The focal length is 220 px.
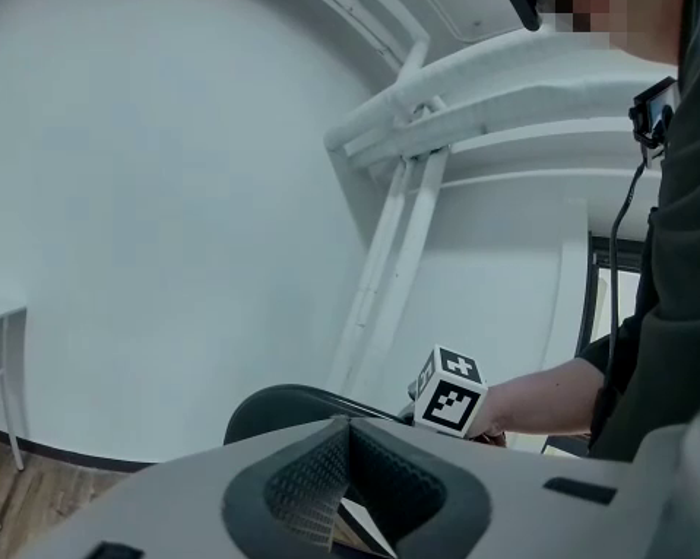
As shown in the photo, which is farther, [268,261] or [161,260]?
[268,261]

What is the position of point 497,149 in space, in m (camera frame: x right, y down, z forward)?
(0.705, -0.653, 0.905)

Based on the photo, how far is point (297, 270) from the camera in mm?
1197

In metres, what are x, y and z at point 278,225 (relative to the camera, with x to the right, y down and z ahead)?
(-0.367, -0.285, 1.115)

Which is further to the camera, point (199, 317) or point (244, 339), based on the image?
point (244, 339)

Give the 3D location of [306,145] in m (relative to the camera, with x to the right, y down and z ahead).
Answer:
(-0.243, -0.770, 1.176)

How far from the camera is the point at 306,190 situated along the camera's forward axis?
119.9 centimetres

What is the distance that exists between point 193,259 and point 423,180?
112.0 centimetres

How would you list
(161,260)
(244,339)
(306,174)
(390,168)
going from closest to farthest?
(161,260) → (244,339) → (306,174) → (390,168)

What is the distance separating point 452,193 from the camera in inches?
45.12

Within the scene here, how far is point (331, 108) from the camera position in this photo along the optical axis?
4.107 feet

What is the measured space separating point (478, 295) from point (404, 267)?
0.341 m

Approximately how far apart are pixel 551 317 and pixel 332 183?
1273 mm

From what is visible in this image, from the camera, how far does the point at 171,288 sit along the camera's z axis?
81.9cm

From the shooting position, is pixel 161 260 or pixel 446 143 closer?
pixel 161 260

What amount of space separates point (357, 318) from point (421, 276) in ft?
1.296

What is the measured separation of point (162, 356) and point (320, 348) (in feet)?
2.845

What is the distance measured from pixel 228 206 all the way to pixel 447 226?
107.5 centimetres

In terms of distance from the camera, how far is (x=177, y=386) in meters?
0.816

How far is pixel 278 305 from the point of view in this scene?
113.8 cm

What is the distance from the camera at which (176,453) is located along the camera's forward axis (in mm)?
762

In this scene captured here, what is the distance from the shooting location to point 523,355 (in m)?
0.646

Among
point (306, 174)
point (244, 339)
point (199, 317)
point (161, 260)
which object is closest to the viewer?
point (161, 260)
